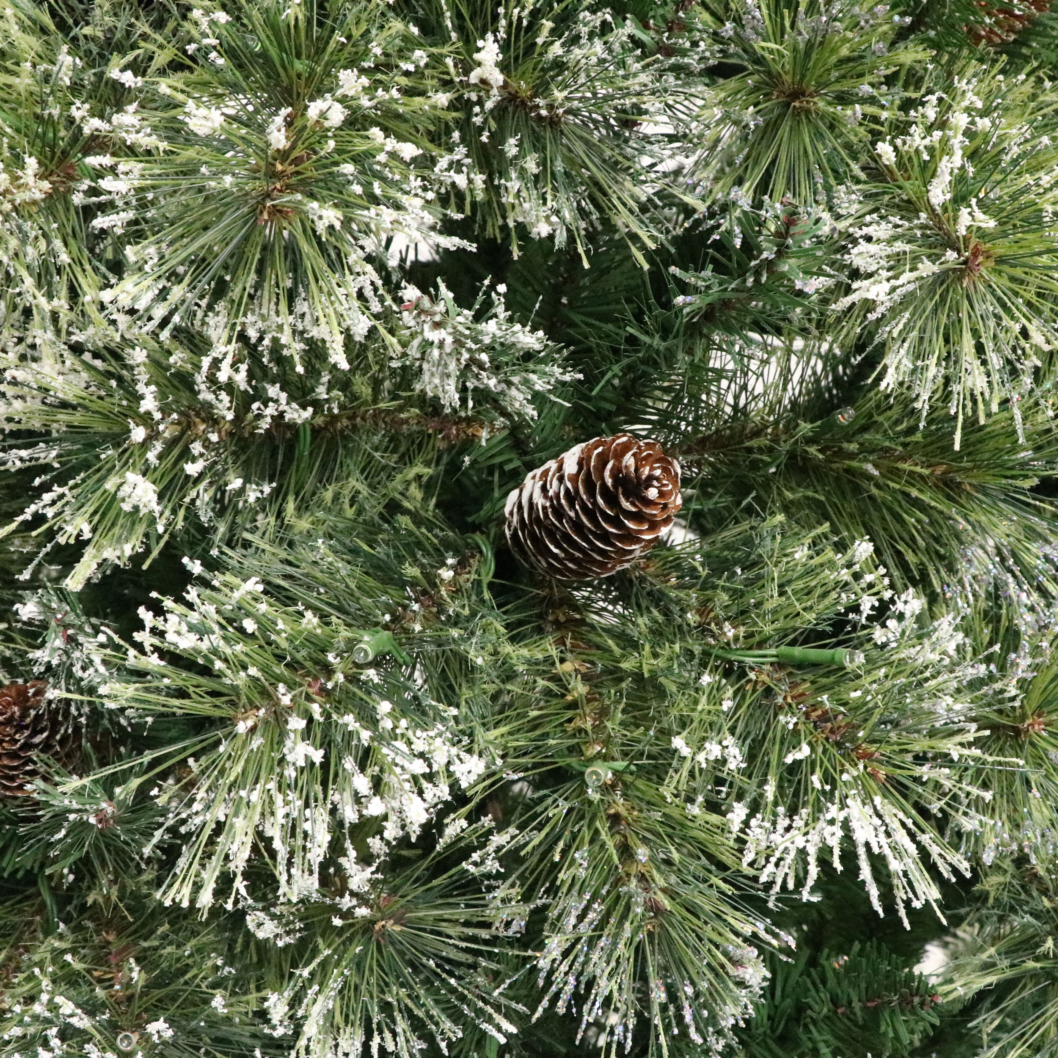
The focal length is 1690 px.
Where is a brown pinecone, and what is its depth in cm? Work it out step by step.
Pixel: (593, 508)
Edges: (511, 546), (678, 466)
Size in the image = √((678 - 511)² + (546 - 466)²) = 185 px
Actual size ≈ 6.2 cm
Depth = focal length · actual size / size in the image = 1690 · 6.2 / 185 = 56.6 cm
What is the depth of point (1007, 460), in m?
0.61
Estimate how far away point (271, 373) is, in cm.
60.5
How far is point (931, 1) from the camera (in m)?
0.61
